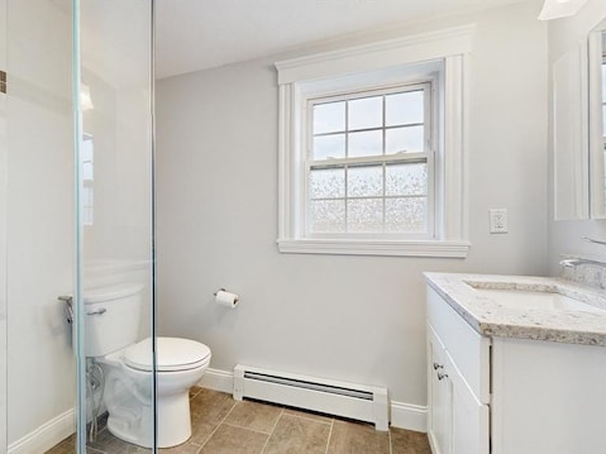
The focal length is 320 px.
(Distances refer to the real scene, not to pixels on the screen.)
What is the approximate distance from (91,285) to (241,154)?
47.6 inches

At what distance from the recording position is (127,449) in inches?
43.3

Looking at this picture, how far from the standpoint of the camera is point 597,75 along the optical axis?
127cm

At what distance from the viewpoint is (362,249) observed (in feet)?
5.88

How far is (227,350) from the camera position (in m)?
1.98

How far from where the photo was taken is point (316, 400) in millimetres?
1773

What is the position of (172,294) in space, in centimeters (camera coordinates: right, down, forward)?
(-90, 46, 209)

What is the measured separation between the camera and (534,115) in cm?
163

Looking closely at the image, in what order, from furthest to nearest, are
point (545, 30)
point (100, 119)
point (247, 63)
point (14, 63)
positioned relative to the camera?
point (247, 63)
point (545, 30)
point (14, 63)
point (100, 119)

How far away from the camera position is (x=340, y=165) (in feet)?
6.41

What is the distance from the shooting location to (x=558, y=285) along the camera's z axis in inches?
53.8

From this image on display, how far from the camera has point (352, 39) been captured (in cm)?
181

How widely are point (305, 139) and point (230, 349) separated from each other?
1.41m

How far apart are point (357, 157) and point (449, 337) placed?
3.73 feet

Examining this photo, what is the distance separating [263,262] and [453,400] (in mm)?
1173

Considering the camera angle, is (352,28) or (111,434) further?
(352,28)

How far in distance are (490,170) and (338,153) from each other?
2.55ft

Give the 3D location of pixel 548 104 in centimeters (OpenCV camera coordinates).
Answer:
(112, -57, 162)

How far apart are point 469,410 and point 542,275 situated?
103 centimetres

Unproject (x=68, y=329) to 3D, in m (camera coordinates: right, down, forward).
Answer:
(-1.15, 0.50, 1.42)

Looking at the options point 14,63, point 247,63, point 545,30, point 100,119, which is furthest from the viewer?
point 247,63

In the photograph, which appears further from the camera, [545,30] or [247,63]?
[247,63]

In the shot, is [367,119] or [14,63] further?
[367,119]
